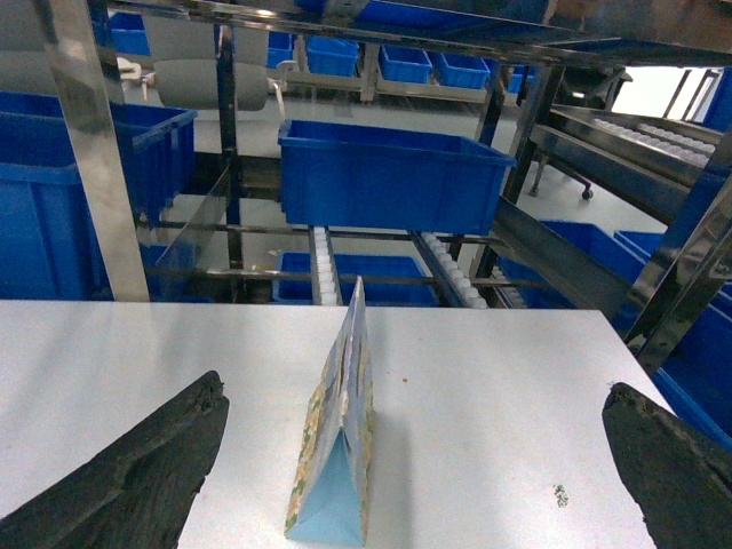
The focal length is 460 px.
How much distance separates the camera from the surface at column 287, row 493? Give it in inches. around 13.5 in
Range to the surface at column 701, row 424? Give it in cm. around 76.7 cm
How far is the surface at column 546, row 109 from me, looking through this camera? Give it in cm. around 106.0 cm
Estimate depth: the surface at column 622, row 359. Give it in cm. around 52.5 cm
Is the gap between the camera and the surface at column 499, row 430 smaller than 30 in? yes
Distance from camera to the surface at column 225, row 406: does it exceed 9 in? no
